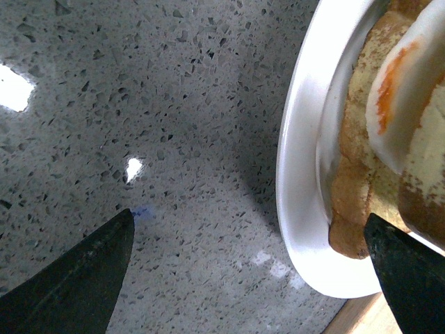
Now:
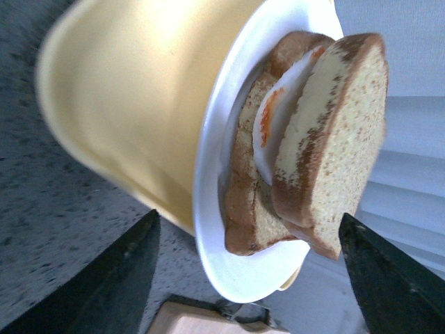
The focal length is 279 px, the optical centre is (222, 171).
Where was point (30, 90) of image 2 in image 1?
out of view
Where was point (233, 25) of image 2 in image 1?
out of view
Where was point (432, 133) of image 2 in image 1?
out of view
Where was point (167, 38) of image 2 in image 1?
out of view
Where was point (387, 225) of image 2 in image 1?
out of view
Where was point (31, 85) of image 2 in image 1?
out of view
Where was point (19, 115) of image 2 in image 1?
out of view
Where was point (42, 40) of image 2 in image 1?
out of view
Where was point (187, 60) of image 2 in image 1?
out of view
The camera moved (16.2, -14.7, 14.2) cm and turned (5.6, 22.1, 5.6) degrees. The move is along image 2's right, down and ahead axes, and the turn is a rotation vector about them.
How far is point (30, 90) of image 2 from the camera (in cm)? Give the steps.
Same point in image 1: out of view, so can't triangulate
Depth by eye: about 9.2 cm
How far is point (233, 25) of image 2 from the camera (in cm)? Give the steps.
Same point in image 1: out of view, so can't triangulate
Depth by eye: about 15.8 cm
